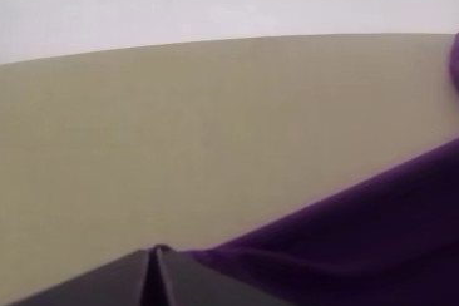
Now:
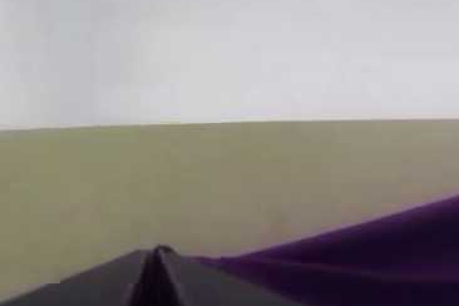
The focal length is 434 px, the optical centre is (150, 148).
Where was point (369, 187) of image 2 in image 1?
[105, 78]
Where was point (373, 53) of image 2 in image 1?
[156, 28]
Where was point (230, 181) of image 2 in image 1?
[25, 83]
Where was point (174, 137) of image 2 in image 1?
[1, 70]
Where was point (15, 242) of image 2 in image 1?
out of view
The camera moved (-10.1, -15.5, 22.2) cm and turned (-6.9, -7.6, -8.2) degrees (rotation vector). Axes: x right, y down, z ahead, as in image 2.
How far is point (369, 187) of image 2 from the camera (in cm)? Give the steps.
Match in image 1: (105, 78)
Lens distortion: too large to triangulate
Depth by eye ≈ 22.9 cm
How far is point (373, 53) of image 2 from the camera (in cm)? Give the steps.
Match in image 1: (156, 28)
Lens distortion: too large to triangulate
Depth by eye ≈ 39.0 cm
